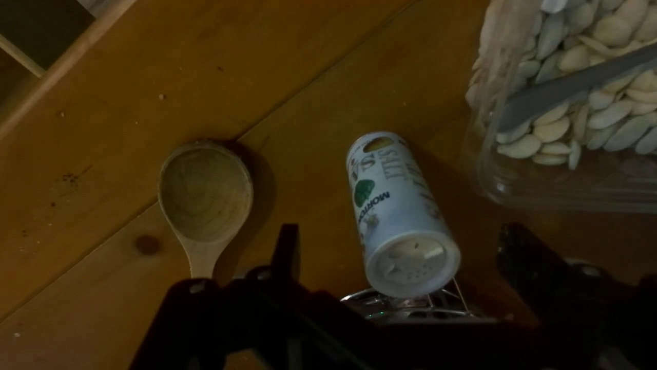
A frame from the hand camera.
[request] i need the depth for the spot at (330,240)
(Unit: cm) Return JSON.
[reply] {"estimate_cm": 27.0}
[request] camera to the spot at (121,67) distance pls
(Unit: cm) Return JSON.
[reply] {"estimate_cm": 19.8}
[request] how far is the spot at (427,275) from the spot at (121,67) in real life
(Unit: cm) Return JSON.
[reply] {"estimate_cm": 18.6}
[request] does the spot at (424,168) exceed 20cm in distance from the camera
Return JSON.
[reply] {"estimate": true}
